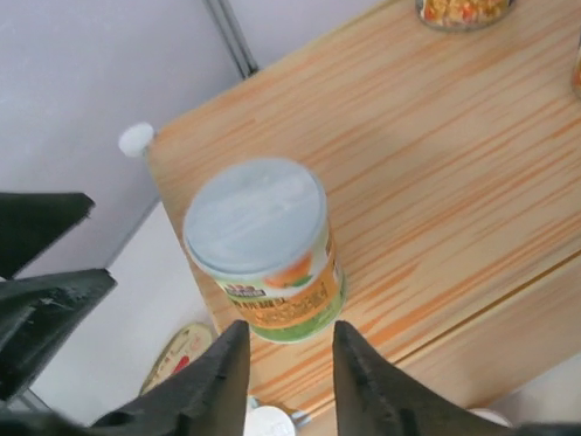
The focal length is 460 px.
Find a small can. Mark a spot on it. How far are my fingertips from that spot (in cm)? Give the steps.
Where the fingertips would meet: at (290, 328), depth ≈ 14.9 cm
Small can: at (438, 16), depth ≈ 38.2 cm
Forward = object depth − fingertip depth = 38.2 − 14.9 = 23.3 cm
Right of the fingertips ≈ 12.2 cm
Down from the fingertips ≈ -23.6 cm
Distance = √(forward² + right² + down²) = √(23.3² + 12.2² + (-23.6)²) = 35.3 cm
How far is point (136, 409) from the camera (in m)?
0.080
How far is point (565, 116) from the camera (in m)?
0.313
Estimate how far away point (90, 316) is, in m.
0.753
